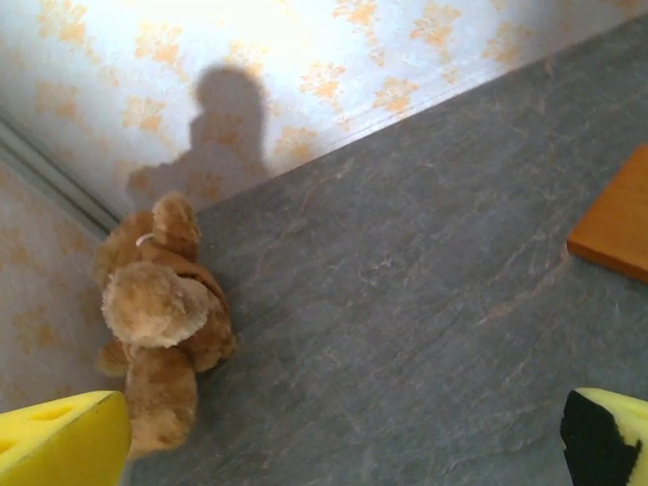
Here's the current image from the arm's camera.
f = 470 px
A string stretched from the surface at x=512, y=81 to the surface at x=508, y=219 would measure 0.218m.
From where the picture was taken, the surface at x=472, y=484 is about 0.322m away.
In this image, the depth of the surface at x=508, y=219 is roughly 0.443m.
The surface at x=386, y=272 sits 0.469m from the camera.
